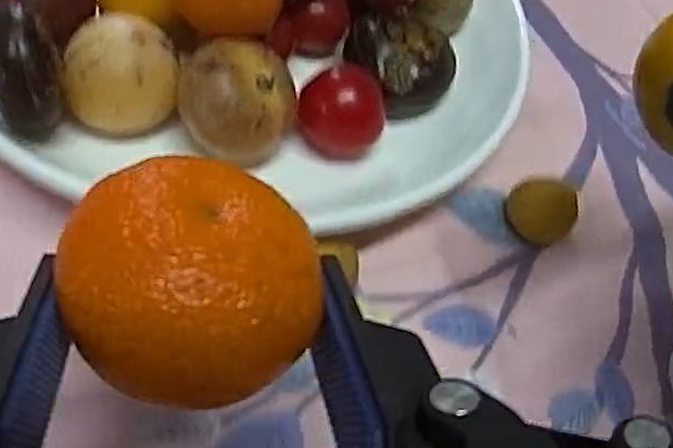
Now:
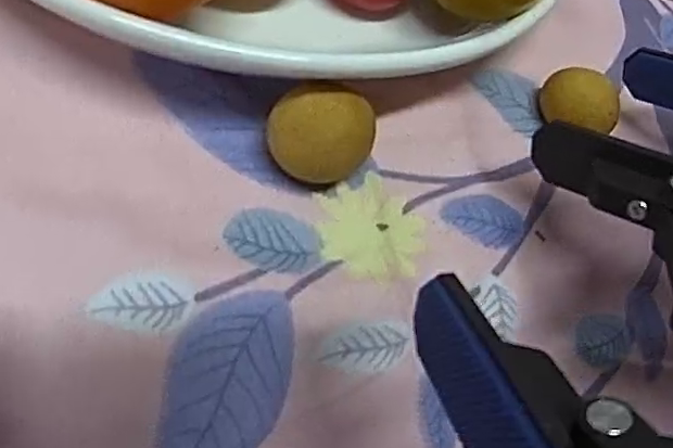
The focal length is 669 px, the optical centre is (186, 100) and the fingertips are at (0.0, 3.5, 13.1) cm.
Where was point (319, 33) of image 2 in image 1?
[306, 183]
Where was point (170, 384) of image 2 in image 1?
out of view
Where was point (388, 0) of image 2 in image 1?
[362, 145]
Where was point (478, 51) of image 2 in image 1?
[446, 186]
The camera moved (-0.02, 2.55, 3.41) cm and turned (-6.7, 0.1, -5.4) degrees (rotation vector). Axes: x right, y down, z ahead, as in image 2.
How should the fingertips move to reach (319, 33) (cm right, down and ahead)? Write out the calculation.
Match in image 1: (306, 183)
Lens distortion: small
Without the rotation = (306, 183) rotated by (6.7, -0.1, 5.4) degrees = (299, 115)
Disparity in y = 115 - 33 = 82 px
Pixels from centre = 115 - 100 = 15 px
Depth = (focal length × move down - pixels from centre × move ahead) / disparity = (669 × 2.55 - 15 × 3.41) / 82 = (1705.95 - 51.15) / 82 = 1654.8 / 82 = 20.2 cm
Right of the camera = (x - centre x) × depth / focal length = (319 - 186) × 20.2 / 669 = 4.0 cm
Down from the camera = (y - centre y) × depth / focal length = (33 - 100) × 20.2 / 669 = -2.0 cm
Offset = (right, down, depth) - fingertips = (4.0, -2.0, 20.2) - (0.0, 3.5, 13.1) = (4.0, -5.5, 7.1) cm
Would the fingertips close on that exact spot? no
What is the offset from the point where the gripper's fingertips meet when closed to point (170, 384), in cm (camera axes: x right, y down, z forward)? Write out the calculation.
Match in image 1: out of view, so can't triangulate
Estimated depth ≈ 14.0 cm
Right of the camera ≈ -0.3 cm
Down from the camera ≈ 6.4 cm
Offset = (right, down, depth) - fingertips = (-0.3, 6.4, 14.0) - (0.0, 3.5, 13.1) = (-0.3, 2.9, 0.9) cm
Would the fingertips close on that exact spot? no
